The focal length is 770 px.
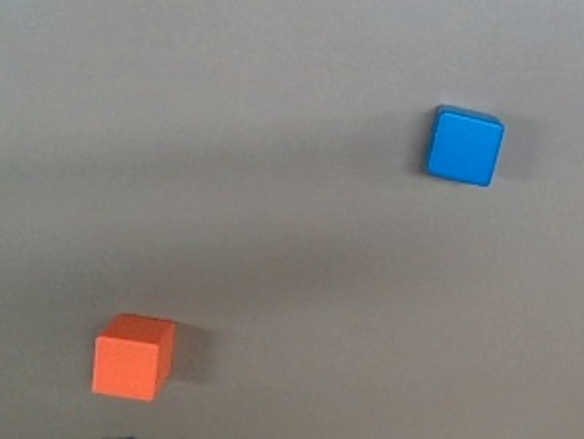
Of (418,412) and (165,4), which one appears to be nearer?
(165,4)

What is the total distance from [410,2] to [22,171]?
1.132 ft

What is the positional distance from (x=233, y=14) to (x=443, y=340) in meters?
0.322

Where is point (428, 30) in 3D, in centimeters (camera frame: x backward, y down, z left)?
(-59.3, -14.9, -10.7)

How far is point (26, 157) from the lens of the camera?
66.6cm

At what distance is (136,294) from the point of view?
68.5 cm

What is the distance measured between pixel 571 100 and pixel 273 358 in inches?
13.14

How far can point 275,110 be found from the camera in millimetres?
627

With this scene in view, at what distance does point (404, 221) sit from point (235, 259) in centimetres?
14.5

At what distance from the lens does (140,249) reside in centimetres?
67.4

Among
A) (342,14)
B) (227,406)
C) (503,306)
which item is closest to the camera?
(342,14)

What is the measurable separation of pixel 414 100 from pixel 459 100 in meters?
0.037

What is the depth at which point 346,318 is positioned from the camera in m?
0.664

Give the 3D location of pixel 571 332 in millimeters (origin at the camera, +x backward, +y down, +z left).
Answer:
(-640, 98, -239)

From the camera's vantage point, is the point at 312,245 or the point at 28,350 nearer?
the point at 312,245

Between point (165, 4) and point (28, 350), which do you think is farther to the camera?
point (28, 350)

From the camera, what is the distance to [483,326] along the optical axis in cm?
64.9

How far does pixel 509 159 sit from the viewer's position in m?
0.609

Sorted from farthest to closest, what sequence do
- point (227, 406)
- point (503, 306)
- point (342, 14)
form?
point (227, 406) > point (503, 306) > point (342, 14)

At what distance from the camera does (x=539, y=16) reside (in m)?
0.577

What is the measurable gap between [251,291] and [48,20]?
0.271 m

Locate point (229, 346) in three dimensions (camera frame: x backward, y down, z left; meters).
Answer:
(-0.686, 0.108, 0.051)

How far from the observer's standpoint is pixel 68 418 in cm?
72.4
